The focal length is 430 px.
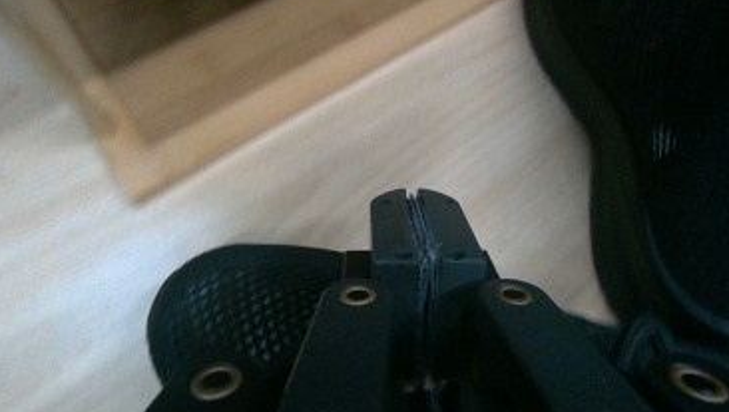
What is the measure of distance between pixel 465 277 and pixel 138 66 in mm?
232

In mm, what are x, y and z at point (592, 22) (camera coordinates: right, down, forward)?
(118, -94, 221)

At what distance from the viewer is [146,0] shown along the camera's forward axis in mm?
257

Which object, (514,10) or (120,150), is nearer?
(120,150)

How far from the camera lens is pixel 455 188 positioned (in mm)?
228

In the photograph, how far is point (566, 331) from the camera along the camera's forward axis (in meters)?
0.06

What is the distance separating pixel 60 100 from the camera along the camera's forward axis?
23.7cm

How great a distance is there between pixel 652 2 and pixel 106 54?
0.28 metres

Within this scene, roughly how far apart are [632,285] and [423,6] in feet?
0.64

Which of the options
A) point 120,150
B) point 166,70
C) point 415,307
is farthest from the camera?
point 166,70

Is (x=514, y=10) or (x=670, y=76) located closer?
(x=670, y=76)

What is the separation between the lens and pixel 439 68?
0.26 metres

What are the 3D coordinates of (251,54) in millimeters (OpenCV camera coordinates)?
(-64, -86, 247)

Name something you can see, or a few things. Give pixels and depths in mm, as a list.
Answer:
- three-tier wooden shoe rack (247, 84): 239 mm

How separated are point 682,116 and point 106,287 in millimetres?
262

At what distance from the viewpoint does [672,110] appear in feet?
0.58

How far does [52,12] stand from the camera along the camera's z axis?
0.25 meters

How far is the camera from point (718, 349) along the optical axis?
172mm
